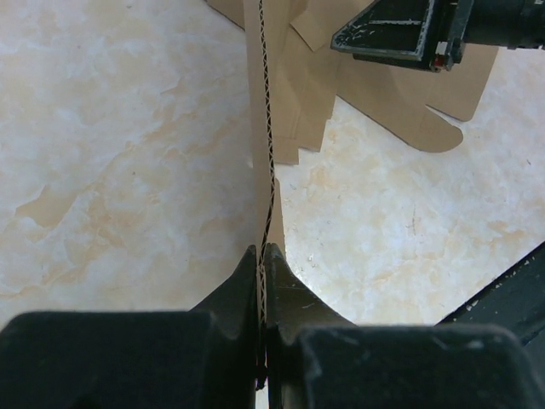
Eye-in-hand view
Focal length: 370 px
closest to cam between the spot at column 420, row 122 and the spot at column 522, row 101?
Between the spot at column 420, row 122 and the spot at column 522, row 101, the one that comes first in depth is the spot at column 420, row 122.
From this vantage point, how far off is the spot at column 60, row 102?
The camera is separated from the spot at column 60, row 102 by 29.8 cm.
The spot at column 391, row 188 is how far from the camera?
Along the camera's viewing axis, the spot at column 391, row 188 is 37.8 cm out.
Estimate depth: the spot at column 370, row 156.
Seen from the camera, the spot at column 370, row 156 lies at a depth of 38.0 cm.
